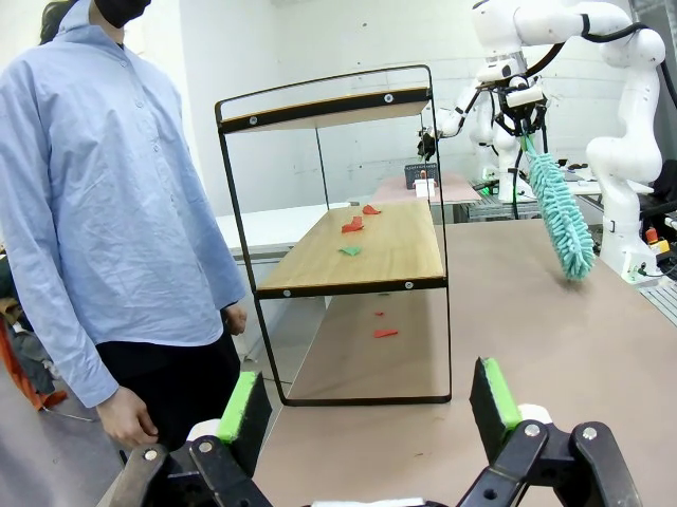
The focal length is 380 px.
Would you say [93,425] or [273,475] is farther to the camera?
[93,425]

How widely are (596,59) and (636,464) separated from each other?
4.060m

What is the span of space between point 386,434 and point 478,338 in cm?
22.9

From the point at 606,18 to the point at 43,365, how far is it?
2563mm

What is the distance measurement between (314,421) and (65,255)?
0.436 m

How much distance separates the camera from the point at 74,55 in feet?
1.463

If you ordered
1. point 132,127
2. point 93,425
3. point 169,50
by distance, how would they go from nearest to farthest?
point 132,127, point 93,425, point 169,50

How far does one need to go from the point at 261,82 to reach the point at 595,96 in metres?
3.166

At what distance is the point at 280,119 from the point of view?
0.342 m

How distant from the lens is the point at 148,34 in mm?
1701

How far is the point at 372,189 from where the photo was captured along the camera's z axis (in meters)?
3.645

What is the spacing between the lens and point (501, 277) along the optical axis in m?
0.723

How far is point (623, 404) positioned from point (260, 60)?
10.534ft

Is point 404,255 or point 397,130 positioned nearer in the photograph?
point 404,255

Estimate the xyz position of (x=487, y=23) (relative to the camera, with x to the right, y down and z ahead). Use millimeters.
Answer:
(311, -495, 656)

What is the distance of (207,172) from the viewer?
1991mm

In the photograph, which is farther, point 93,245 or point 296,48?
point 296,48

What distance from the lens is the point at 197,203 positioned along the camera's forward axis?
704mm

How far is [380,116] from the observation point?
14.62 inches

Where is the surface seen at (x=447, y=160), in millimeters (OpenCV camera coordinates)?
(1020, -929, 3401)

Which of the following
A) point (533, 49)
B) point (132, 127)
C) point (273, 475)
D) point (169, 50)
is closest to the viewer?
point (273, 475)

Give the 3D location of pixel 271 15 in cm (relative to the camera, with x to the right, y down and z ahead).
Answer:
(-63.7, -231.4, 308.3)

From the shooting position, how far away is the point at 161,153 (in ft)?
1.992
